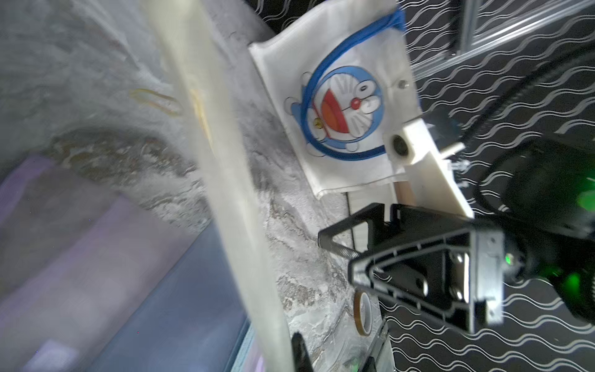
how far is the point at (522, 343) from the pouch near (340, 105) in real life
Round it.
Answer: About 69 centimetres
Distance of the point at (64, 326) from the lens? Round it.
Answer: About 14 centimetres
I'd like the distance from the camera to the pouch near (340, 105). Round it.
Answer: About 32 centimetres
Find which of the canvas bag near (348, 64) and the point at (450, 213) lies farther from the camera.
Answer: The canvas bag near (348, 64)
